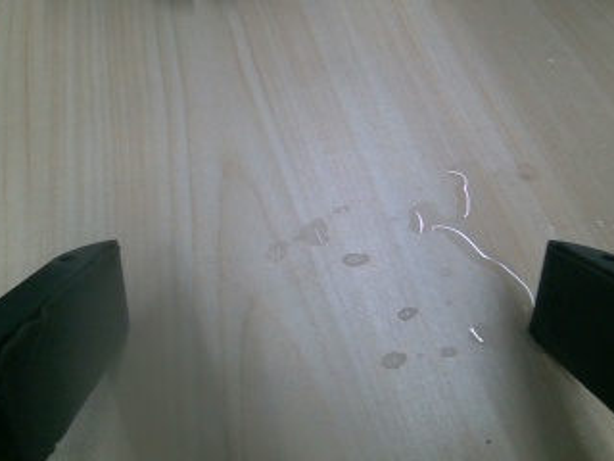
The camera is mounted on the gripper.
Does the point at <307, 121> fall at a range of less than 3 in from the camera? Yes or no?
no
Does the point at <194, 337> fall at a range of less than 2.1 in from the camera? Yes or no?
no
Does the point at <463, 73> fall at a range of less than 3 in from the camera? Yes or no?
no
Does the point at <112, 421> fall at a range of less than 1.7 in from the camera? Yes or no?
no
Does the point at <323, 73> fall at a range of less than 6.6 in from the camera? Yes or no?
yes
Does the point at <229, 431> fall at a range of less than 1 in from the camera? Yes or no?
no
